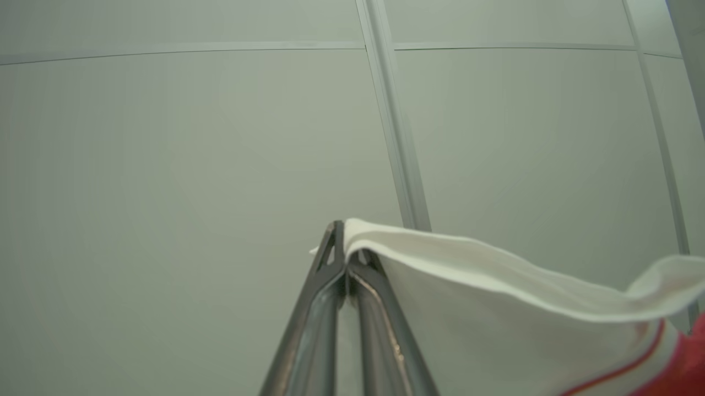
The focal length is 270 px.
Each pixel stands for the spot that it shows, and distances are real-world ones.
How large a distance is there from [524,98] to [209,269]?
2.447 feet

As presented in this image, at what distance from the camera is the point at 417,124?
0.55m

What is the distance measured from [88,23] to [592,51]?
1094 millimetres

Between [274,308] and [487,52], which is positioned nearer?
[274,308]

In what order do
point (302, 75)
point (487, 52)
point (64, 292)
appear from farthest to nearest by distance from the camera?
point (487, 52), point (302, 75), point (64, 292)

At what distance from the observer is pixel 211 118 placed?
44.7 cm

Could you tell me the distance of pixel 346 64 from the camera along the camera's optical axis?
20.76 inches

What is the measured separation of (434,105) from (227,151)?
0.42m

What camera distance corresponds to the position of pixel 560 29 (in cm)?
65.0

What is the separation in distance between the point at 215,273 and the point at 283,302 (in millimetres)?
120

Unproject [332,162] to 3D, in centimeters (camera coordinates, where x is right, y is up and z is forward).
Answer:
(-3.9, 8.8, 50.5)

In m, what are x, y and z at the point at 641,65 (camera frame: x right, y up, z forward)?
(0.813, 0.406, 0.710)

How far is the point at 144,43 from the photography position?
1.388 feet

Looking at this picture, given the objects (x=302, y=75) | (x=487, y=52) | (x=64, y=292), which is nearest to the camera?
(x=64, y=292)

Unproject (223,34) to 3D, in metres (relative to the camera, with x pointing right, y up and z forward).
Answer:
(-0.228, 0.308, 0.463)

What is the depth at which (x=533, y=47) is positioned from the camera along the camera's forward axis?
63.2cm

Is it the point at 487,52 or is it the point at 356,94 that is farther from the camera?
the point at 487,52

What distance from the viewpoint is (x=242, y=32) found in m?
0.47

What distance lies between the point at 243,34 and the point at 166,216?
345mm

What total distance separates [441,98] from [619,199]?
53.0 cm

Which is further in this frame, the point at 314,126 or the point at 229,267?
the point at 314,126

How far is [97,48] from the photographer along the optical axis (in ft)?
1.31

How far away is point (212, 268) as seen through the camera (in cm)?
42.8
